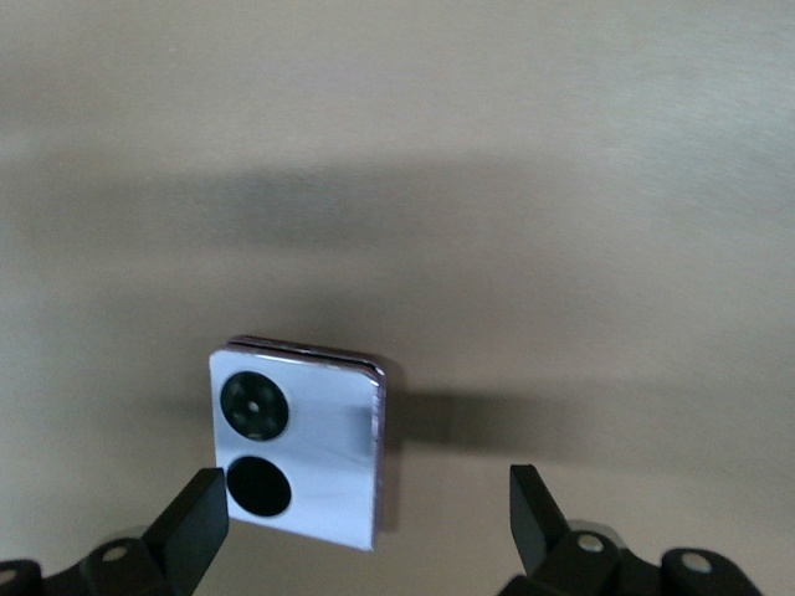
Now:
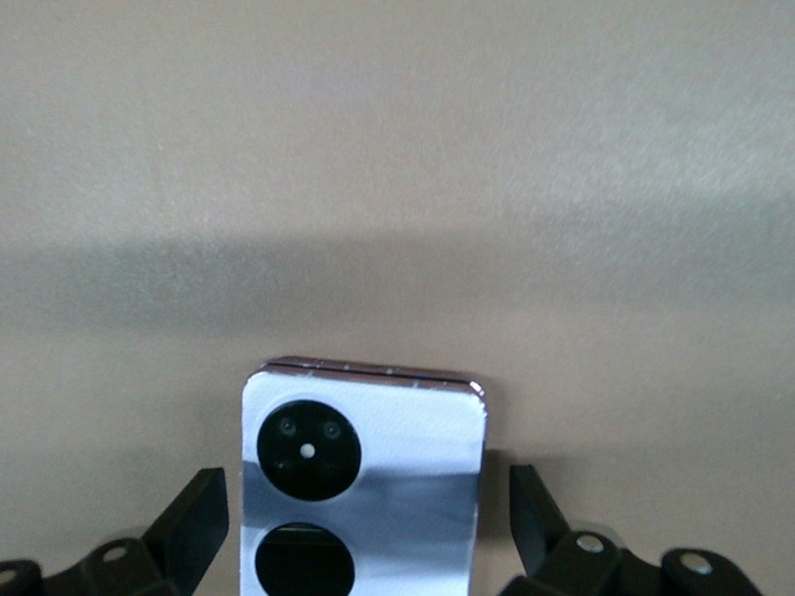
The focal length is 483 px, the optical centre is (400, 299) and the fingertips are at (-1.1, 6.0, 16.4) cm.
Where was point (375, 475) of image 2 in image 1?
[299, 426]
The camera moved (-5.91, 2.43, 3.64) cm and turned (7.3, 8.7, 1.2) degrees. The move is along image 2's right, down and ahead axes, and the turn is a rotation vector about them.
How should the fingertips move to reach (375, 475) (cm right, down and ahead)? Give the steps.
In image 1: (299, 426)
Lens distortion: small
Corrected for the turn = (299, 426) rotated by (-7.3, -8.7, -1.2) degrees = (216, 505)
Shift in x = 216 − 375 = -159 px
Pixels from centre = 216 − 400 = -184 px
Depth = (focal length × move right − pixels from centre × move ahead) ÷ shift = (483 × (-5.91) − (-184) × 3.64) ÷ (-159) = (-2854.53 − (-669.76)) ÷ (-159) = -2184.77 ÷ (-159) = 13.7 cm
Right of the camera = (x − centre x) × depth ÷ focal length = (375 − 400) × 13.7 ÷ 483 = -0.7 cm
Down from the camera = (y − centre y) × depth ÷ focal length = (475 − 299) × 13.7 ÷ 483 = 5.0 cm
From the fingertips = (right, down, depth) − fingertips = (-0.7, 5.0, 13.7) − (-1.1, 6.0, 16.4) = (0.4, -1.0, -2.7) cm
Between the fingers? maybe
